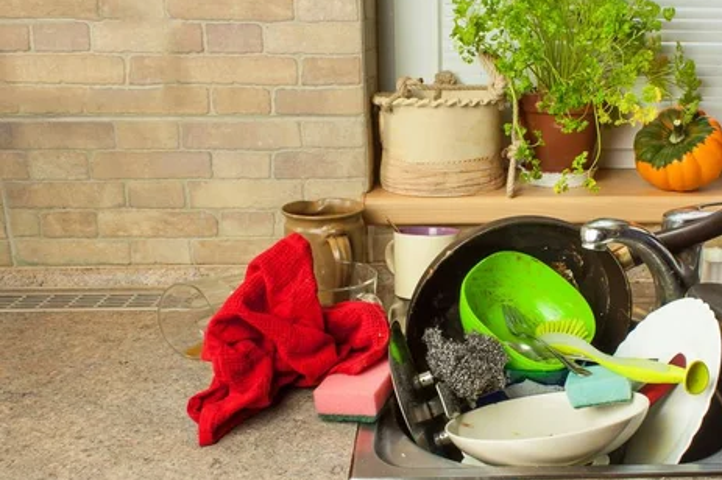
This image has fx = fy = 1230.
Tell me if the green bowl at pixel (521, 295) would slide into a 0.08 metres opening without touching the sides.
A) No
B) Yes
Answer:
A) No
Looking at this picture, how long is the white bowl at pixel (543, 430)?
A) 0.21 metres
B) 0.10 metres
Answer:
A) 0.21 metres
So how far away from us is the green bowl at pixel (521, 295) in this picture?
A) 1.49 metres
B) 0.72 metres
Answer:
A) 1.49 metres
